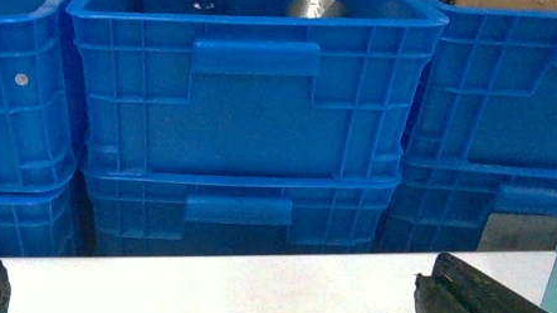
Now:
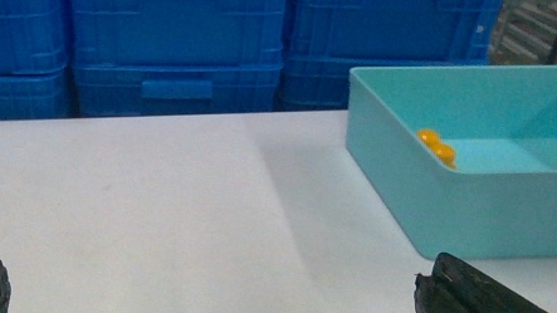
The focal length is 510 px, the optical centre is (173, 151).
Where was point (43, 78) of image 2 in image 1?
[36, 199]
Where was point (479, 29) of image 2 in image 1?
out of view
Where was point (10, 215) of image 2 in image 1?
out of view
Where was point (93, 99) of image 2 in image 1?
[113, 216]
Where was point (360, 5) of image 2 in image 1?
[528, 92]
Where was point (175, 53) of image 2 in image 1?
[238, 158]
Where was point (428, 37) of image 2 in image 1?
out of view
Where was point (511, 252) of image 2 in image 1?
out of view
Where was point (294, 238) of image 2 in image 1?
out of view
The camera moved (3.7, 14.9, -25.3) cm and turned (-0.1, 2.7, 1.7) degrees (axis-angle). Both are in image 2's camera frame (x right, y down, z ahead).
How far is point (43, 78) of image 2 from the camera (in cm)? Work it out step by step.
In image 1: (36, 199)
Lens distortion: small
Without the rotation = (36, 199) rotated by (0.1, -2.7, -1.7) degrees = (11, 203)
Shift in y = 203 − 78 = 125 px
Pixels from centre = 203 − 151 = 52 px
Depth = (focal length × move down − pixels from centre × move ahead) / shift = (510 × 14.9 − 52 × (-25.3)) / 125 = (7599 − (-1315.6)) / 125 = 8914.6 / 125 = 71.3 cm
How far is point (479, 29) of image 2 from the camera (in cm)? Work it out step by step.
In image 1: out of view, so can't triangulate
Estimated depth ≈ 76.3 cm
